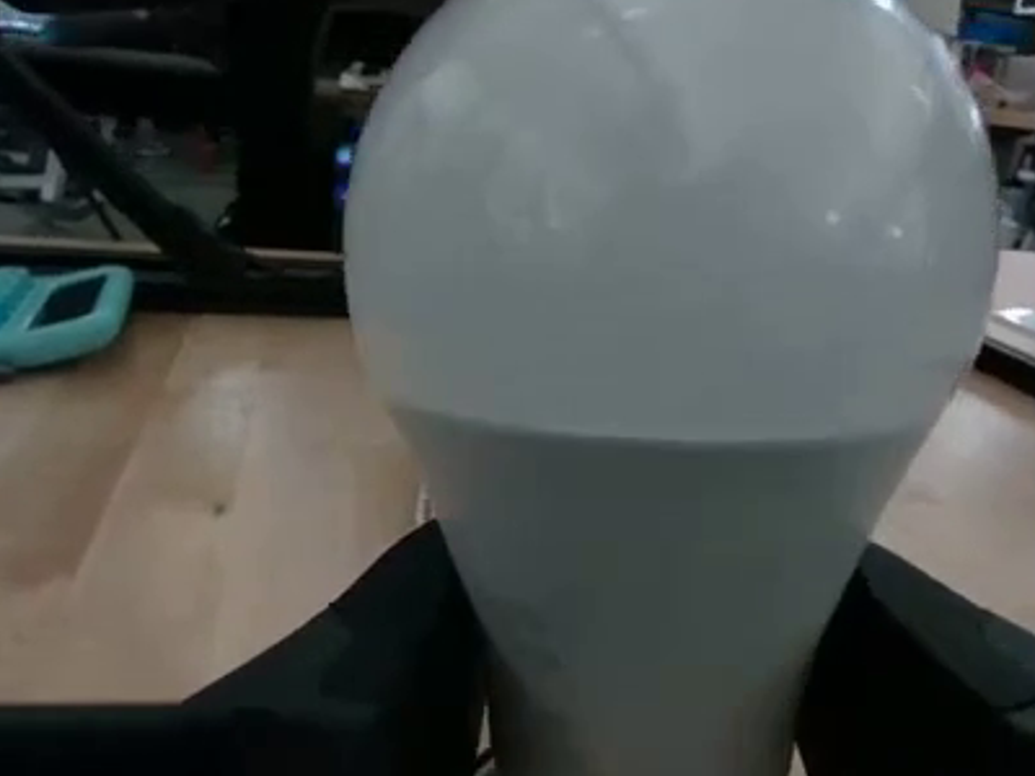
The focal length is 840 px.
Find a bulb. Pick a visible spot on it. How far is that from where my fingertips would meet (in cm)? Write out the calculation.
Where the fingertips would meet: at (624, 531), depth ~ 10.9 cm
Bulb: at (671, 218), depth ~ 5.6 cm
Forward = object depth - fingertip depth = 5.6 - 10.9 = -5.3 cm
Right of the fingertips ~ -0.2 cm
Down from the fingertips ~ -3.0 cm
Straight-line distance = sqrt(forward**2 + right**2 + down**2) = sqrt((-5.3)**2 + (-0.2)**2 + (-3.0)**2) = 6.1 cm
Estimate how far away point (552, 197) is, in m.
0.06
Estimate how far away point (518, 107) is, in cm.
5.8
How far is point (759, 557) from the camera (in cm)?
6.6
